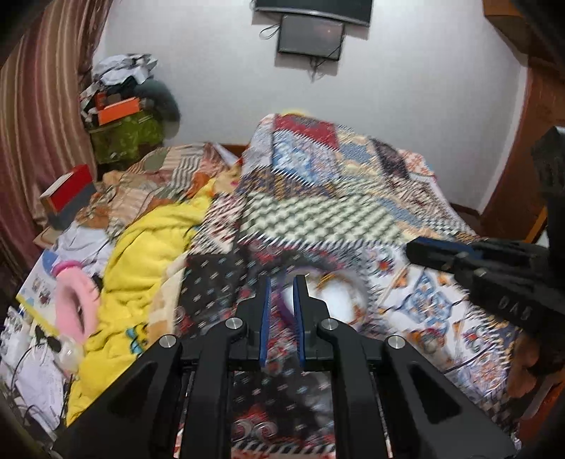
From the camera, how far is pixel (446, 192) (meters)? 1.648 meters
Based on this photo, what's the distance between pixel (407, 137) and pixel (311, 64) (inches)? 35.6 inches
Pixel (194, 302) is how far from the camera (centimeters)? 24.2 centimeters
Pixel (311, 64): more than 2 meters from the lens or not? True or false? False
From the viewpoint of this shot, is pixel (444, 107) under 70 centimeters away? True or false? False
